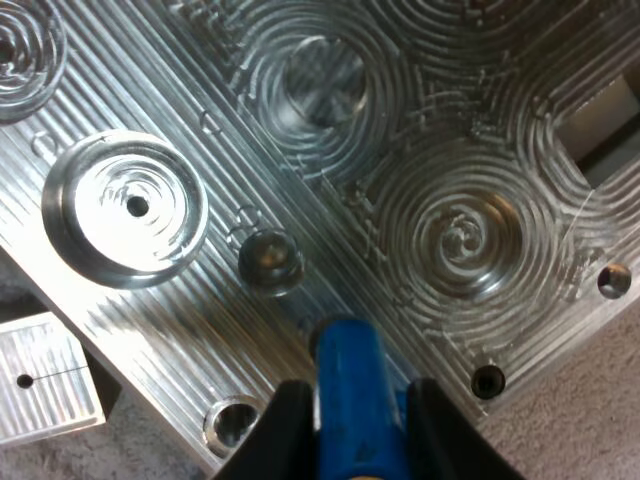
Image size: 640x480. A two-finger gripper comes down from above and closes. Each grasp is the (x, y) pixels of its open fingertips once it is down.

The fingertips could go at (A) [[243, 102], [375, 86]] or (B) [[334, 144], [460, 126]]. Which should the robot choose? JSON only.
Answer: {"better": "A", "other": "finger_hits_object"}

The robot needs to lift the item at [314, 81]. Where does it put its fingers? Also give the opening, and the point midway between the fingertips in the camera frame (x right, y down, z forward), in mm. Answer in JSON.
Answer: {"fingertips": [[234, 98], [384, 91]], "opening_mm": 36, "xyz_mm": [-4, -37, 145]}

